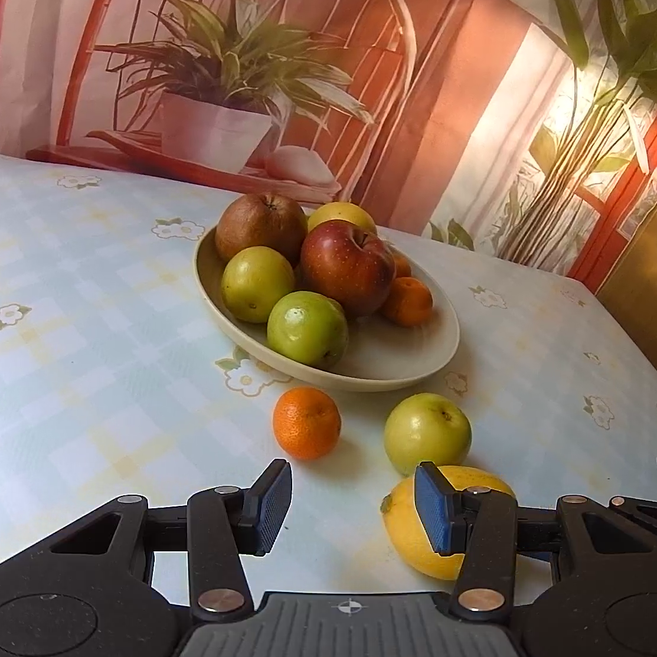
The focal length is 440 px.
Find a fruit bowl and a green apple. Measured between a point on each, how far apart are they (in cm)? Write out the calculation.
Fruit bowl: at (387, 356), depth: about 29.8 cm
Green apple: at (426, 428), depth: about 21.6 cm
Gap across the image: about 3.9 cm
Depth gap = 29.8 - 21.6 = 8.2 cm
Distance = sqrt(gap across the image^2 + depth gap^2) = sqrt(3.9^2 + 8.2^2) = 9.1 cm
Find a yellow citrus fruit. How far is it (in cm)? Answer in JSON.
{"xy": [404, 527], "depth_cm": 18.5}
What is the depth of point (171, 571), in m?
0.157
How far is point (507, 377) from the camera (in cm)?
34.5
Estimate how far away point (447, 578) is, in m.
0.183
